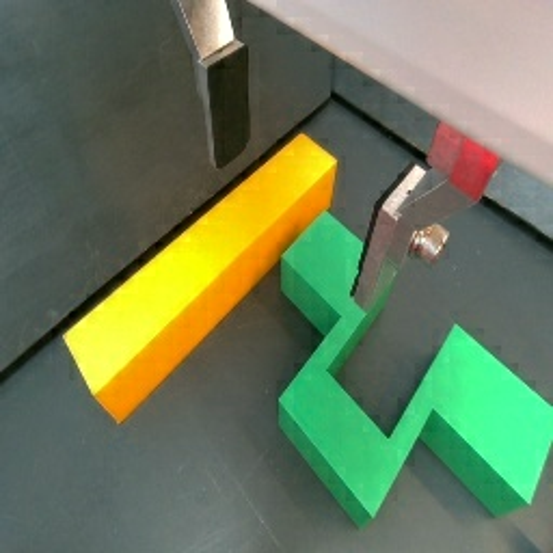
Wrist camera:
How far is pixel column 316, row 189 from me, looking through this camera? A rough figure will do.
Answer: roughly 25 cm
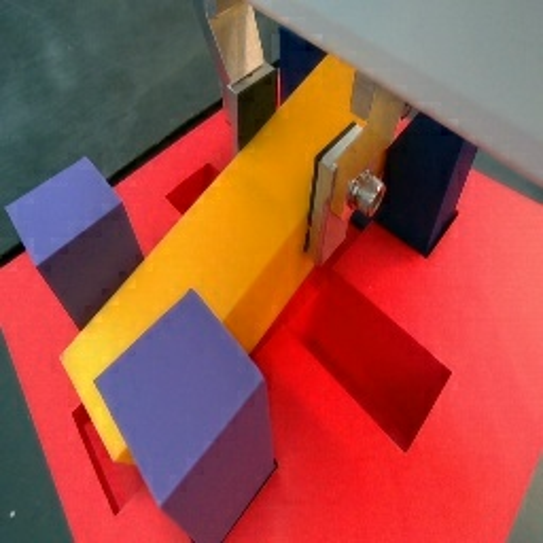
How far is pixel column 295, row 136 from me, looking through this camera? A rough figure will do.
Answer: roughly 14 cm
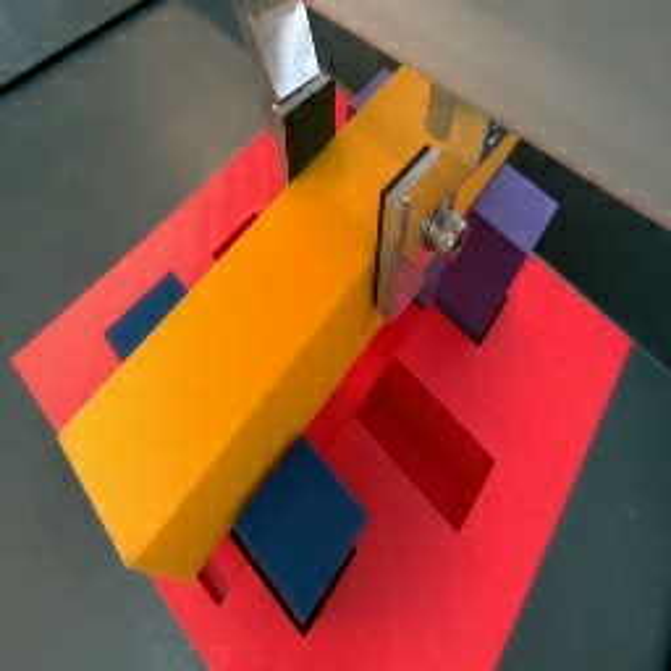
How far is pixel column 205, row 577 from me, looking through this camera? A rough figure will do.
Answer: roughly 17 cm
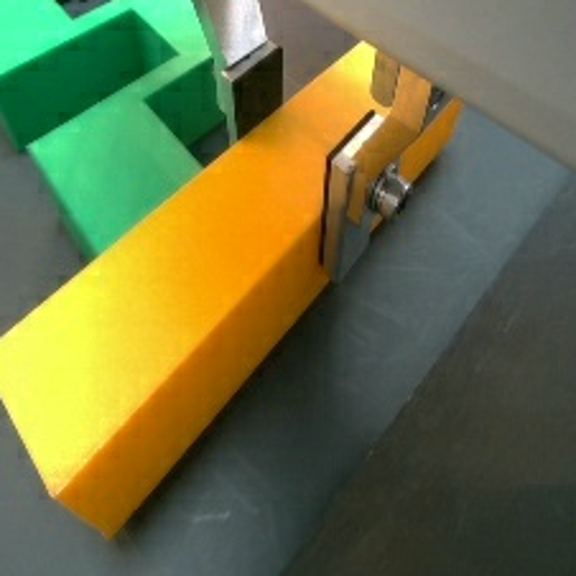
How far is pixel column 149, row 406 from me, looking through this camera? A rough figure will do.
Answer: roughly 9 cm
